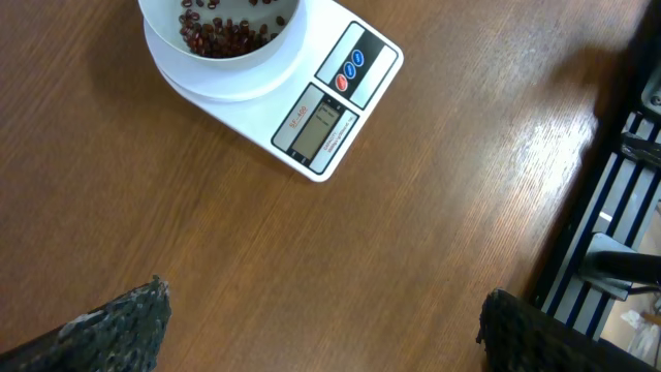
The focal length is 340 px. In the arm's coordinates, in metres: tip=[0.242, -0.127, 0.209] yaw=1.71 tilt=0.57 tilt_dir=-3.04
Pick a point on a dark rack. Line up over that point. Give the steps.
Dark rack: at (620, 208)
Spot straight below the gripper: (323, 250)
Gap right in the image ~ 0.286 m
Gap up in the image ~ 0.042 m
Image right, in the arm's axes = (cos(yaw), sin(yaw)) = (cos(1.71), sin(1.71)) = (-0.139, 0.990)
Image up, in the arm's axes = (-sin(yaw), cos(yaw)) = (-0.990, -0.139)
Move = gap right * image right + gap up * image up = 0.286 * (-0.139, 0.990) + 0.042 * (-0.990, -0.139) = (-0.081, 0.277) m
Target = tip + move = (0.242, -0.127) + (-0.081, 0.277) = (0.161, 0.150) m
Distance to move = sqrt((-0.081)**2 + 0.277**2) = 0.289 m
Lined up before moving (within 0.02 m)? 0.289 >= 0.02, so no
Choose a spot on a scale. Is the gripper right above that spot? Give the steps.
Scale: at (332, 103)
Spot straight below the gripper: (323, 250)
Gap right in the image ~ 0.008 m
Gap up in the image ~ 0.134 m
Image right, in the arm's axes = (cos(yaw), sin(yaw)) = (cos(1.71), sin(1.71)) = (-0.139, 0.990)
Image up, in the arm's axes = (-sin(yaw), cos(yaw)) = (-0.990, -0.139)
Move = gap right * image right + gap up * image up = 0.008 * (-0.139, 0.990) + 0.134 * (-0.990, -0.139) = (-0.134, -0.011) m
Target = tip + move = (0.242, -0.127) + (-0.134, -0.011) = (0.108, -0.138) m
Distance to move = sqrt((-0.134)**2 + (-0.011)**2) = 0.134 m
Lined up (within 0.02 m)? 0.134 >= 0.02, so no
